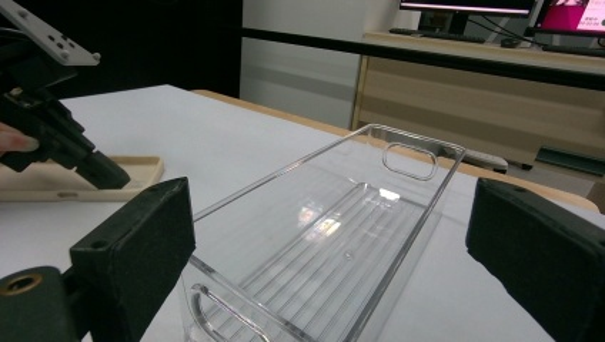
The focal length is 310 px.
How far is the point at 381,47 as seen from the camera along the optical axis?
1112 mm

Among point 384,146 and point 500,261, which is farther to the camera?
point 384,146

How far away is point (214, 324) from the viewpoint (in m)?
0.155

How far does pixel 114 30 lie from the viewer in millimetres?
1271

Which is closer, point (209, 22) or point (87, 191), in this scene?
point (87, 191)

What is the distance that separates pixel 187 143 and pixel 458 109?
4.095 ft

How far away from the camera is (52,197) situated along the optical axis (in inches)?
11.20

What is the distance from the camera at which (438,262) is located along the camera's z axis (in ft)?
0.833

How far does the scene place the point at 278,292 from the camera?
0.698 ft

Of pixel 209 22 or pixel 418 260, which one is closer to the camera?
pixel 418 260

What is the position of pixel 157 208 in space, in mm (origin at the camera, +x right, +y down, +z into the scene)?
(-35, 9, 75)

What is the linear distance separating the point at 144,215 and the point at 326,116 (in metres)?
1.661

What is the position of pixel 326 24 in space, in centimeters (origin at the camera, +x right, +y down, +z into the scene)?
(11.9, -70.0, 147.1)

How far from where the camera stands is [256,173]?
36.9 centimetres

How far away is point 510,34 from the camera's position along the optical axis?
1.414 meters

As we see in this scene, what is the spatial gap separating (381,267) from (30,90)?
1.045 ft

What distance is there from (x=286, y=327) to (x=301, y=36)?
1.332 metres
